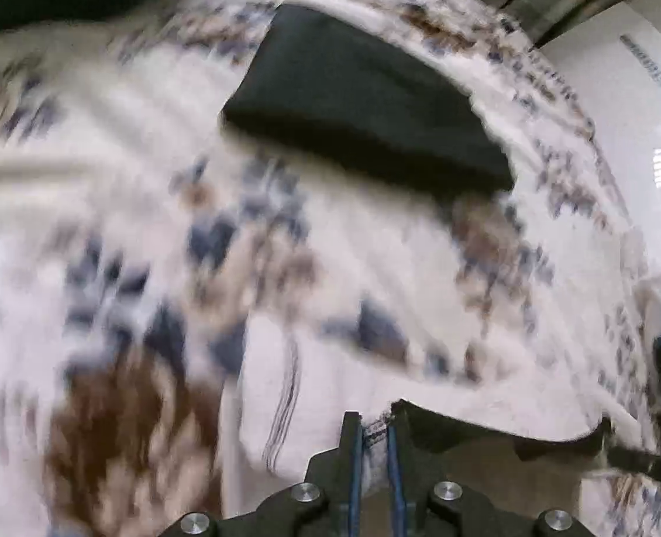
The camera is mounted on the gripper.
- So is the folded black garment near (x=368, y=112) further from the camera than 100 millimeters, would you say?
= Yes.
- Depth of point (x=390, y=141) from the viewer? Measure in mm. No need to be exact.
= 321
- Which of these is closer to the viewer: point (x=421, y=169) or point (x=239, y=206)?
= point (x=239, y=206)
- Depth of point (x=651, y=334) from the viewer? Measure in mm. No need to be exact.
= 449
- Which of point (x=652, y=526) and point (x=561, y=152) is the camera farther from?
= point (x=561, y=152)
